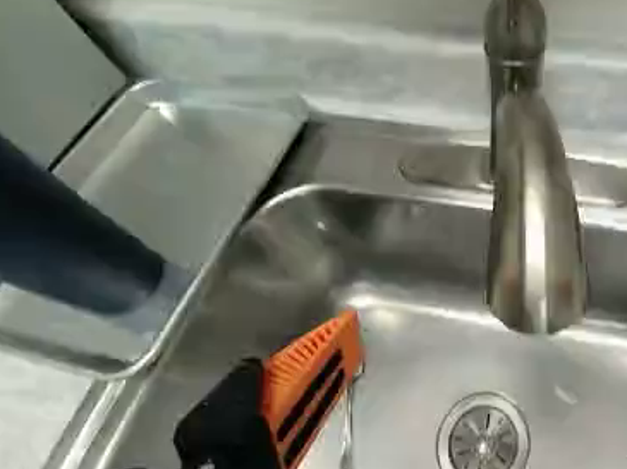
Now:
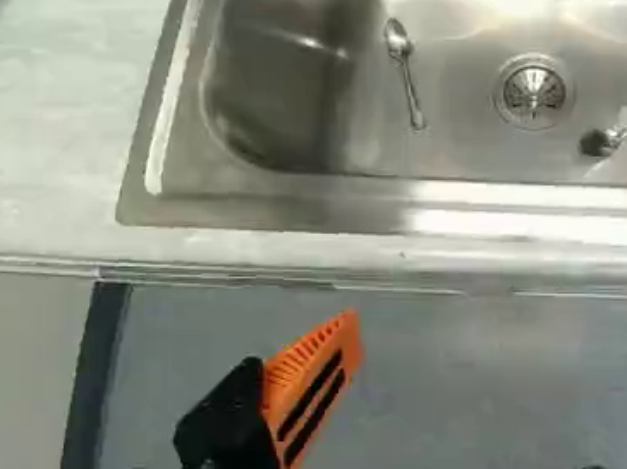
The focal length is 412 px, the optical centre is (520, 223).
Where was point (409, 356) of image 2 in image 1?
out of view
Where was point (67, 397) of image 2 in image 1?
out of view
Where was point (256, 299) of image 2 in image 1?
out of view
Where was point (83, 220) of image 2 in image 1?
out of view
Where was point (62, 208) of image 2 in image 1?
out of view
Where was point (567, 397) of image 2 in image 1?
out of view
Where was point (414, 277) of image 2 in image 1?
out of view
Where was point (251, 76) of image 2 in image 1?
out of view
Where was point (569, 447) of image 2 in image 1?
out of view
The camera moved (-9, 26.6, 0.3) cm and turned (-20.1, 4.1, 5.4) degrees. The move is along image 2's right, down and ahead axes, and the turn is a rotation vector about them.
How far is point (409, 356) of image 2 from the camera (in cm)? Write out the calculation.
Same point in image 1: out of view, so can't triangulate
Depth ≈ 114.3 cm
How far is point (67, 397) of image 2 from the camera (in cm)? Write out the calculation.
Same point in image 1: out of view, so can't triangulate
Depth ≈ 104.8 cm
